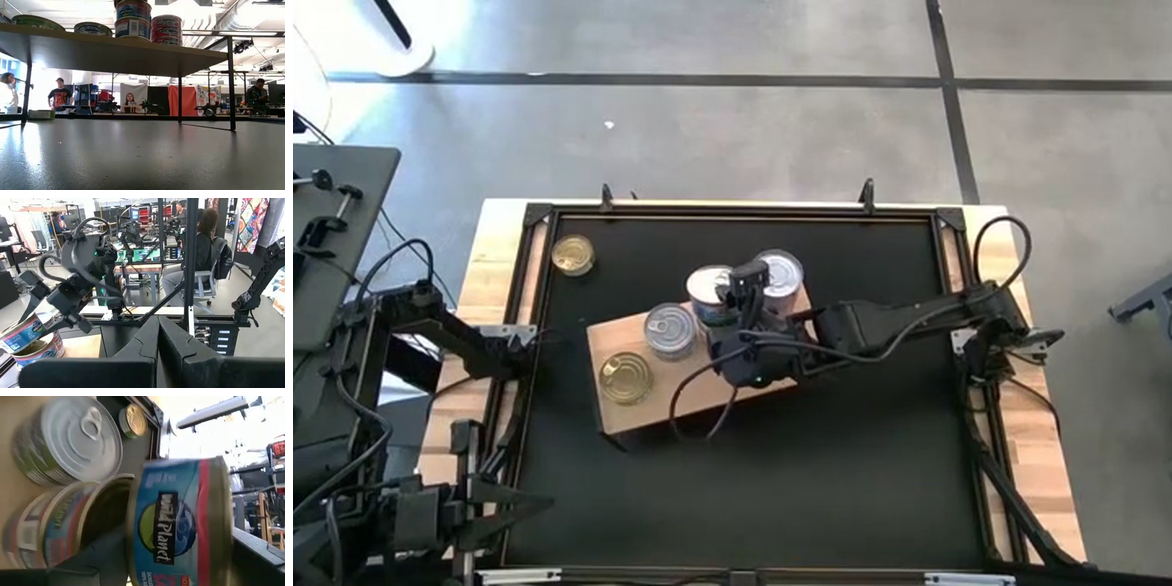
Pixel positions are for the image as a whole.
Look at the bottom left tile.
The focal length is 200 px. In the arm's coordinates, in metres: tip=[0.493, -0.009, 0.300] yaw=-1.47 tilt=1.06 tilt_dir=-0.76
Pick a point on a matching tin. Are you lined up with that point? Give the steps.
Matching tin: pixel (52, 533)
Spot straight below the gripper: (45, 535)
Error right in the image ≈ -0.037 m (measured in the arm's xy plane; from this camera angle, the point appears right of the landing spot)
Error up in the image ≈ -0.003 m
Image right, in the arm's axes = (cos(yaw), sin(yaw)) = (cos(-1.47), sin(-1.47)) = (0.101, -0.995)
Image up, in the arm's axes = (-sin(yaw), cos(yaw)) = (0.995, 0.101)
Move = error right * image right + error up * image up = -0.037 * (0.101, -0.995) + (-0.003) * (0.995, 0.101) = (-0.007, 0.037) m
Goal = tip + move = (0.493, -0.009) + (-0.007, 0.037) = (0.486, 0.028) m
Distance to move = sqrt((-0.007)^2 + 0.037^2) = 0.038 m
Lined up (within 0.02 m)? 0.038 >= 0.02, so no
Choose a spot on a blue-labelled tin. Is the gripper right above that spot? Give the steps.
Blue-labelled tin: pixel (177, 528)
Spot straight below the gripper: (45, 535)
Error right in the image ≈ -0.026 m (measured in the arm's xy plane; from this camera angle, the point appears right of the landing spot)
Error up in the image ≈ -0.002 m
Image right, in the arm's axes = (cos(yaw), sin(yaw)) = (cos(-1.47), sin(-1.47)) = (0.101, -0.995)
Image up, in the arm's axes = (-sin(yaw), cos(yaw)) = (0.995, 0.101)
Move = error right * image right + error up * image up = -0.026 * (0.101, -0.995) + (-0.002) * (0.995, 0.101) = (-0.005, 0.026) m
Goal = tip + move = (0.493, -0.009) + (-0.005, 0.026) = (0.488, 0.017) m
Distance to move = sqrt((-0.005)^2 + 0.026^2) = 0.026 m
Lined up (within 0.02 m)? 0.026 >= 0.02, so no
